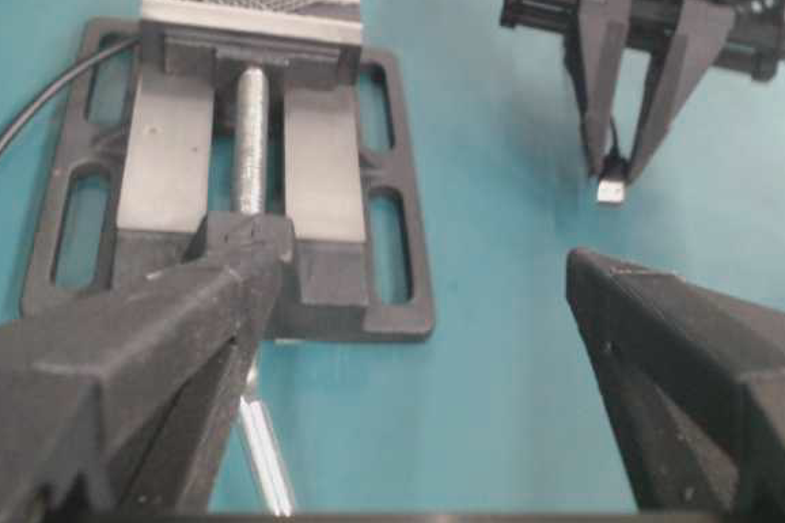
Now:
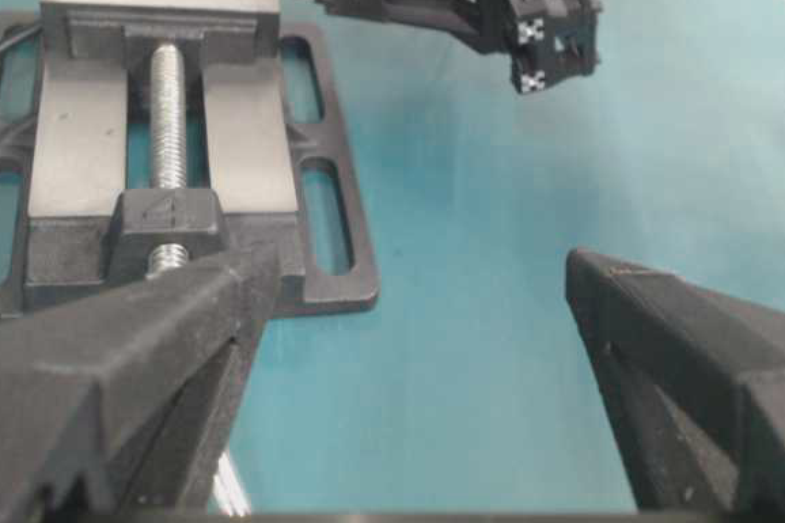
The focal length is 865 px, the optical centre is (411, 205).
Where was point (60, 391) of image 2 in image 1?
on the gripper
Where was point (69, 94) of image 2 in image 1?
[160, 108]
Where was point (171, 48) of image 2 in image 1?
[258, 72]
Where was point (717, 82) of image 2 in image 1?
[782, 138]
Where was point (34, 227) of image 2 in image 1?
[121, 238]
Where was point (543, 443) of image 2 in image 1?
[581, 489]
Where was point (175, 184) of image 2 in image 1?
[255, 208]
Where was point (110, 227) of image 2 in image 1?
[191, 244]
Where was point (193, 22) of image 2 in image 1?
[280, 48]
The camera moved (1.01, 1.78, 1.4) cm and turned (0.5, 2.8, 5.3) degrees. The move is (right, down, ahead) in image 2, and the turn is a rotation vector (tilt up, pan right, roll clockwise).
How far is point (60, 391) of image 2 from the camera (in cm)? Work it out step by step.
In image 1: it moves with the camera, so can't triangulate
Depth ≈ 8.9 cm
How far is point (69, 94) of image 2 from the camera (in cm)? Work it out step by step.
In image 1: (160, 108)
Lens distortion: small
Without the rotation = (160, 108) rotated by (-0.5, -2.8, -5.3) degrees = (106, 140)
Disparity in y = 140 − 94 = 46 px
Pixels from centre = 140 − 205 = -65 px
Depth = (focal length × move down − pixels from centre × move ahead) / disparity = (865 × 1.78 − (-65) × 1.4) / 46 = (1539.7 − (-91)) / 46 = 1630.7 / 46 = 35.5 cm
